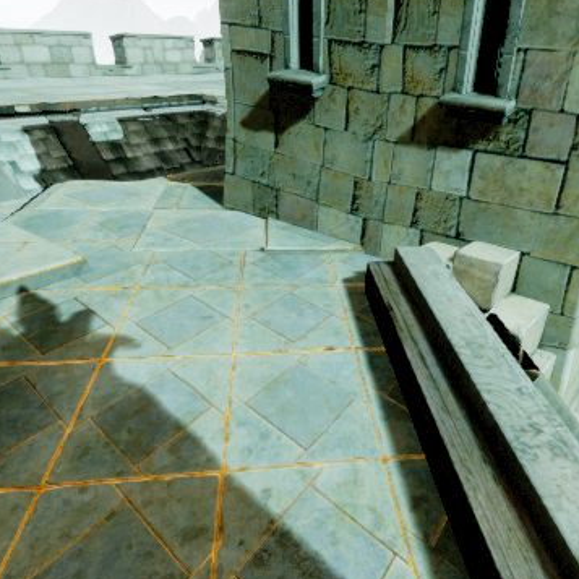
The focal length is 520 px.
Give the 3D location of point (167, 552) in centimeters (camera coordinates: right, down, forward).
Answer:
(-43, 96, 189)

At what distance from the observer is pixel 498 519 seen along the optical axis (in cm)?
163

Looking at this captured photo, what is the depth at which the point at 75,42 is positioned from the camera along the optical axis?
52.7ft

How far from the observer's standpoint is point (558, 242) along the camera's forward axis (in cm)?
336

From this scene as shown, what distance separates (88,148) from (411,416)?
41.1 ft

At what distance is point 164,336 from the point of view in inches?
130

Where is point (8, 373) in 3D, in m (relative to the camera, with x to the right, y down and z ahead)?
(-1.44, 0.47, 2.98)

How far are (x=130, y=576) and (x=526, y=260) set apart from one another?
3.08 metres

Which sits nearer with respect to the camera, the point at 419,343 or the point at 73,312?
the point at 419,343

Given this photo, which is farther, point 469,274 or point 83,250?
point 83,250

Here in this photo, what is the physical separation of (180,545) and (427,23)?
351 centimetres

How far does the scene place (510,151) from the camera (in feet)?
11.4

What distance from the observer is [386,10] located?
12.5 ft

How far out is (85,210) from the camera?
5529 millimetres

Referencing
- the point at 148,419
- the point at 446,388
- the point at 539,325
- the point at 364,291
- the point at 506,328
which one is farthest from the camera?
the point at 364,291

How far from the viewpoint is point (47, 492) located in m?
2.21

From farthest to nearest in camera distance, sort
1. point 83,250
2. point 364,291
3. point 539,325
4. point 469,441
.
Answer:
point 83,250 → point 364,291 → point 539,325 → point 469,441

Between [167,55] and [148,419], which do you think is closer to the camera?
[148,419]

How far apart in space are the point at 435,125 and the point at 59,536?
11.0ft

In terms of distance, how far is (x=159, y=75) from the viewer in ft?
58.9

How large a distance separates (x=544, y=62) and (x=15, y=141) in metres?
11.9

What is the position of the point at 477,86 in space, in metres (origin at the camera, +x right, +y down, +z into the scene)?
(1.32, -1.39, 3.58)

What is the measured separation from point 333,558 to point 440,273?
197cm
